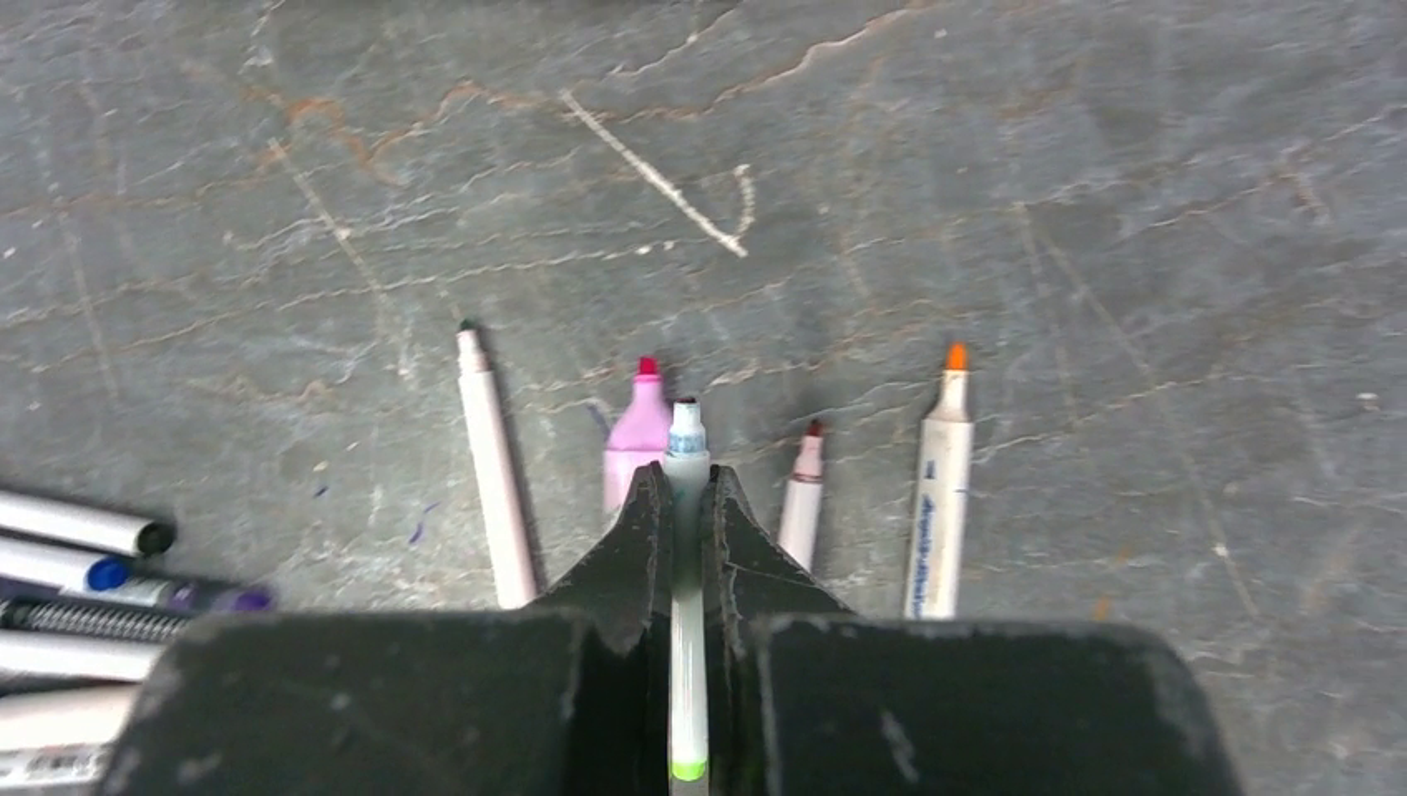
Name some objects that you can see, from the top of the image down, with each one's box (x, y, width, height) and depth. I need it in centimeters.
- pink highlighter: [604, 357, 68, 167]; 18.8 cm
- purple capped pen: [0, 574, 275, 41]; 20.9 cm

